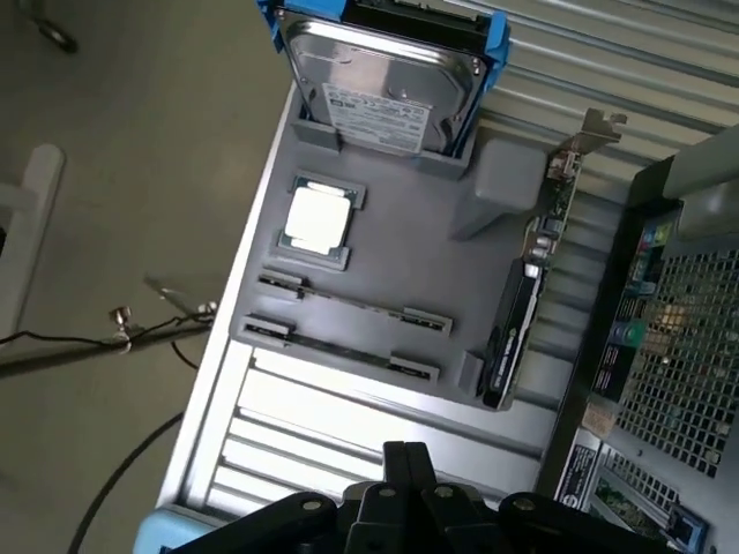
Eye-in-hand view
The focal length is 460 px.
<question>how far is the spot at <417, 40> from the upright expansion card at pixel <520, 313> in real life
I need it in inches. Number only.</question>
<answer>6.2</answer>
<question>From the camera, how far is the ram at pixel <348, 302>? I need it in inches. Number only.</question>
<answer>13.3</answer>
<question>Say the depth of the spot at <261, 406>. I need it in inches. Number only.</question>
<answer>13.8</answer>
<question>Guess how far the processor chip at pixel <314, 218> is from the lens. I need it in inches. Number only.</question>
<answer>13.1</answer>
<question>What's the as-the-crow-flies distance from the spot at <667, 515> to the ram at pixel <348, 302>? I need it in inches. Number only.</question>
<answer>8.8</answer>
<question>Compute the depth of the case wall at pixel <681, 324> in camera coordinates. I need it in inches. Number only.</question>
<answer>10.0</answer>
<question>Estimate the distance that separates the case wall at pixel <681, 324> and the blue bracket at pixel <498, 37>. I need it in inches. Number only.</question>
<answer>7.4</answer>
